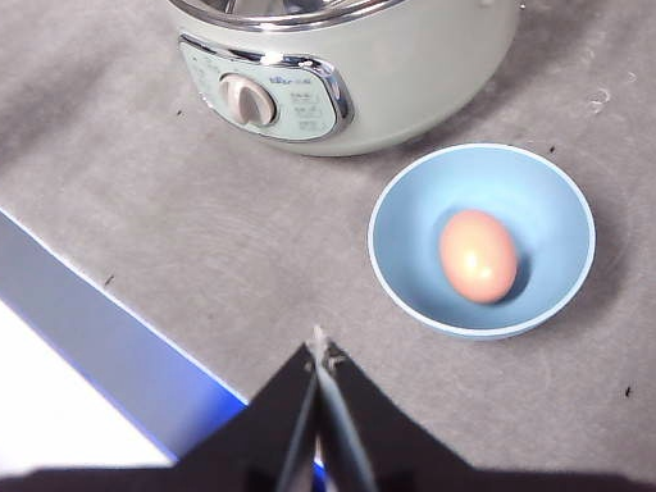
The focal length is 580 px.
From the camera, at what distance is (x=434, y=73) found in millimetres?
356

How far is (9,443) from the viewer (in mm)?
396

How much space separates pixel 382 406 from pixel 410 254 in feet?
0.879

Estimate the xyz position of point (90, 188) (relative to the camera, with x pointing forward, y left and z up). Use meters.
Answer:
(0.473, 0.195, 0.047)

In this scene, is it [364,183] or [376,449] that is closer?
[376,449]

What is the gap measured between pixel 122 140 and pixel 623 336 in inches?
15.91

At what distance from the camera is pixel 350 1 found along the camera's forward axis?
0.303m

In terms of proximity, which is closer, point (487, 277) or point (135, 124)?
point (487, 277)

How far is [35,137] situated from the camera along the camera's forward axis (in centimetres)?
51.4

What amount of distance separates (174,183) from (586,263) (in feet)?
0.999

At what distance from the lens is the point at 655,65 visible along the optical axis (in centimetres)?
41.2

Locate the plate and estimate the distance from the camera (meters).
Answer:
(406, 208), 0.358 meters

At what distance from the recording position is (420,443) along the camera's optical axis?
87 mm

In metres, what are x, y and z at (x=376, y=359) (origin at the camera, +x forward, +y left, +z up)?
(0.358, -0.030, -0.070)

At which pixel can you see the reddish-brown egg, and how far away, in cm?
(479, 255), 33.2 cm

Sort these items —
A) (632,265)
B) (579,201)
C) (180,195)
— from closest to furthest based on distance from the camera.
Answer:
1. (579,201)
2. (632,265)
3. (180,195)

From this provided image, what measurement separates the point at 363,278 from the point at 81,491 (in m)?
0.334

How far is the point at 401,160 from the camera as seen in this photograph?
0.421 meters

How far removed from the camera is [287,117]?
36.4 centimetres
